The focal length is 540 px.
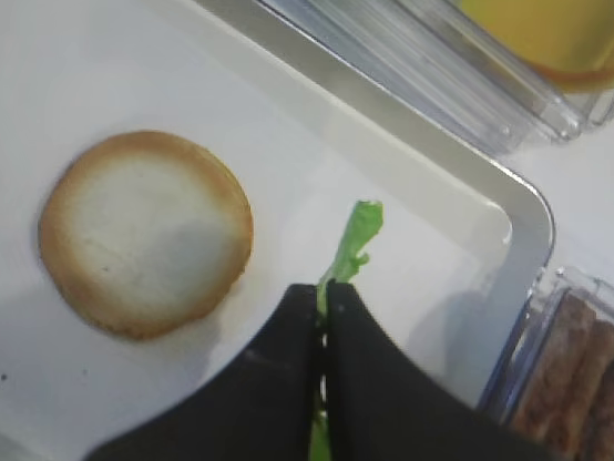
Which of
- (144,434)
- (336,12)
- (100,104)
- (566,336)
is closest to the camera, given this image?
(144,434)

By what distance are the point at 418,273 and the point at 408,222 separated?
2.9 cm

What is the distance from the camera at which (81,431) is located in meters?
0.26

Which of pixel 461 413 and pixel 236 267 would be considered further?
pixel 236 267

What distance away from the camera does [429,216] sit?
305mm

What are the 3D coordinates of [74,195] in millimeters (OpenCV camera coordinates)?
(-108, -16, 258)

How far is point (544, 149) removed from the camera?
325 millimetres

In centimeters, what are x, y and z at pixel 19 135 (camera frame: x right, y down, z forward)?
(-14.2, -4.7, 27.2)

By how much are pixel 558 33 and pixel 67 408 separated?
30.8 centimetres

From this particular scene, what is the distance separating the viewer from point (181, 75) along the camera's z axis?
29.1 cm

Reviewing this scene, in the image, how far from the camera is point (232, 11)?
0.954 feet

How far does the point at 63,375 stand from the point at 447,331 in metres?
0.20

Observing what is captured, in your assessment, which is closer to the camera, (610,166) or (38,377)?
(38,377)

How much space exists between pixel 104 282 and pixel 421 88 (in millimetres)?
201

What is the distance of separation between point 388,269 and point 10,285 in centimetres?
18.8

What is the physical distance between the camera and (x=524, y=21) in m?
0.29

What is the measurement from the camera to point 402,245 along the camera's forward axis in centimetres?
30.0

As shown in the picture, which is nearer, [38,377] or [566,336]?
[566,336]

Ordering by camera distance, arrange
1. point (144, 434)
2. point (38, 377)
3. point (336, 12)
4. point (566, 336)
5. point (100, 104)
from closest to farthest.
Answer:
point (144, 434) → point (566, 336) → point (38, 377) → point (100, 104) → point (336, 12)

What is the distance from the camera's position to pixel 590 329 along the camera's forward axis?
23.5cm

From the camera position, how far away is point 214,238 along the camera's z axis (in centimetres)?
26.5

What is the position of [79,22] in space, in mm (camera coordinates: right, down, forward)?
(-118, -108, 285)

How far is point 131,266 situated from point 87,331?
40 mm
